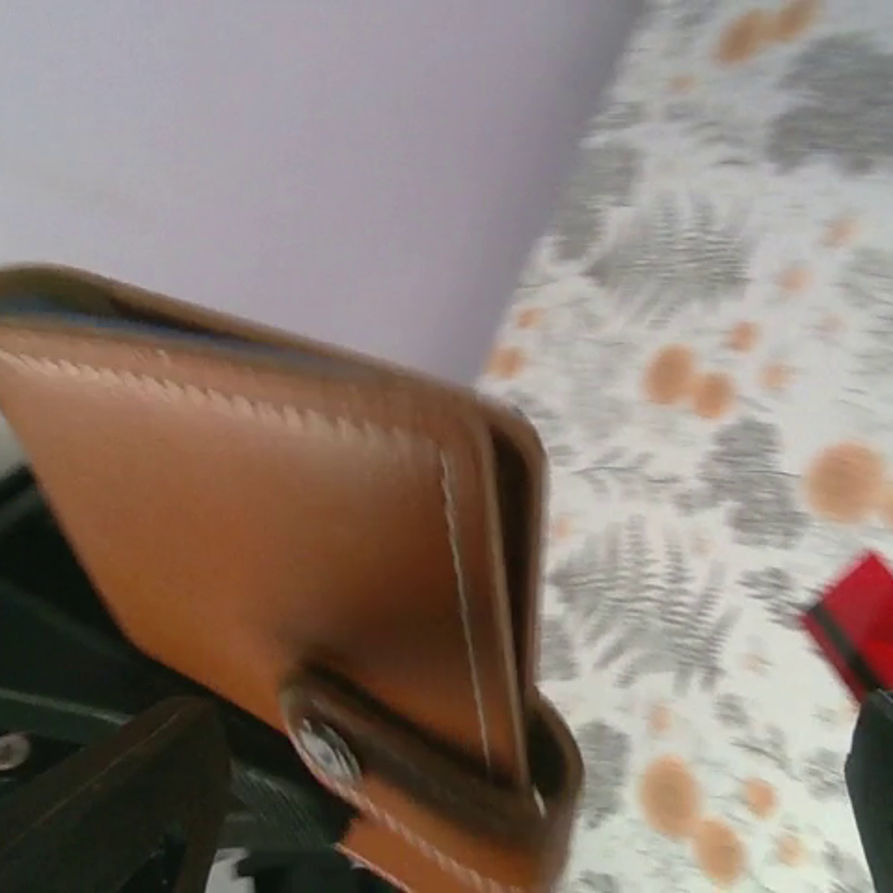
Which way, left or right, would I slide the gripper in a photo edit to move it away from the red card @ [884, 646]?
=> left
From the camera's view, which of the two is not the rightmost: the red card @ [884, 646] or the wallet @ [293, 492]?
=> the wallet
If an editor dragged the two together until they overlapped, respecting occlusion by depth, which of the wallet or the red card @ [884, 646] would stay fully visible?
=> the wallet
